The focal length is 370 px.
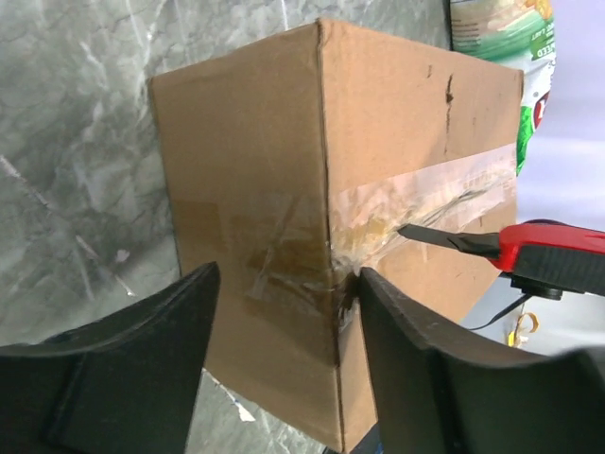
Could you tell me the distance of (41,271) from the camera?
0.150 metres

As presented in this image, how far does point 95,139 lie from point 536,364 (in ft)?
0.577

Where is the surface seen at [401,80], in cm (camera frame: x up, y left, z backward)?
(6.0, -4.0, -14.8)

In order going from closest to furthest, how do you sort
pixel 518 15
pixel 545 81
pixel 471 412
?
1. pixel 471 412
2. pixel 518 15
3. pixel 545 81

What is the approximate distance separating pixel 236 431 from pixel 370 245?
17.3 centimetres

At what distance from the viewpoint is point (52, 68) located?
0.480 ft

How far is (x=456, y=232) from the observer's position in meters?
0.218

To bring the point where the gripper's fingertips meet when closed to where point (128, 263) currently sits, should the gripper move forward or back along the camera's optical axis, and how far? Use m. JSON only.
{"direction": "forward", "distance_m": 0.028}

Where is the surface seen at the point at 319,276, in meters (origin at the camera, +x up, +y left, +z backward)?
(-0.017, -0.006, -0.131)

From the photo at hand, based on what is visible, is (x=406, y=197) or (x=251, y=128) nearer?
(x=251, y=128)

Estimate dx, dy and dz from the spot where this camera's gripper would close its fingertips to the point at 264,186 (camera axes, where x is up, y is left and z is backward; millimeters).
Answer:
(34, 8, 11)

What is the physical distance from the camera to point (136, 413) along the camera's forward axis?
78 millimetres

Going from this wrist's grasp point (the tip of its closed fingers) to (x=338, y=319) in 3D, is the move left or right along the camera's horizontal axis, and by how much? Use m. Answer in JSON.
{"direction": "right", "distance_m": 0.020}

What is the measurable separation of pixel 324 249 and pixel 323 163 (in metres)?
0.029

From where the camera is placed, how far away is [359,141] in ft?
0.432

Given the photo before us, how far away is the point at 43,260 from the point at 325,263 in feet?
0.381

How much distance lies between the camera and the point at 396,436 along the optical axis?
0.287 feet

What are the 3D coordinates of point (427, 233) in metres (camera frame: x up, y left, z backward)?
(-0.002, -0.057, -0.168)

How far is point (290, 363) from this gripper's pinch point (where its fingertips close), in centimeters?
3.8

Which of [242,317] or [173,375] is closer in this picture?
[173,375]

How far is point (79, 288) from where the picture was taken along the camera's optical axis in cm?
16.2

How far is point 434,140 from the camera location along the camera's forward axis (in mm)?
179

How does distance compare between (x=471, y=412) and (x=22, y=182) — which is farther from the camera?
(x=22, y=182)

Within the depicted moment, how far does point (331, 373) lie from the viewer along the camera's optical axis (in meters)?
0.139

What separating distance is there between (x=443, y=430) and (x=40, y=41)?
0.604ft

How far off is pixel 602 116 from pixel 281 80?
0.687m

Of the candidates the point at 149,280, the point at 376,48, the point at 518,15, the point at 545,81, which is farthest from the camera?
the point at 545,81
